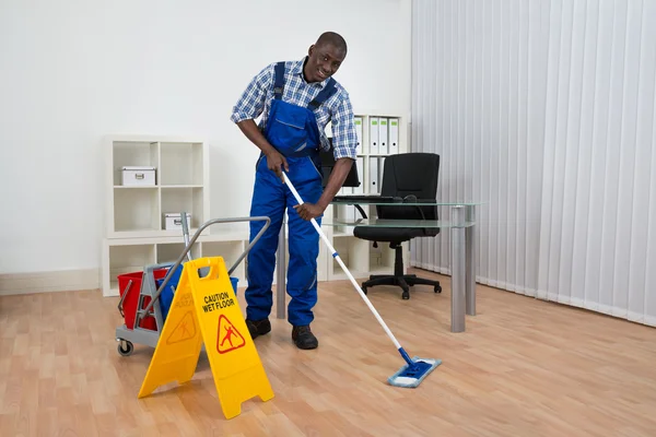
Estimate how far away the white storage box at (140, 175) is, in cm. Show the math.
Edge pixels: (121, 176), (155, 176)
Real span ≈ 24.0 cm
Span in the image = 155 - 121 = 34 px
Focal length ≈ 660 px
Distance = focal length · real span / span in the image = 660 · 24.0 / 34 = 465.9 cm
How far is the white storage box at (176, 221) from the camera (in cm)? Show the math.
Edge pixels: (163, 222), (191, 221)
Real span ≈ 19.6 cm
Span in the image = √((191 - 163)² + (222 - 221)²) = 28 px
Distance = focal length · real span / span in the image = 660 · 19.6 / 28 = 462.0 cm
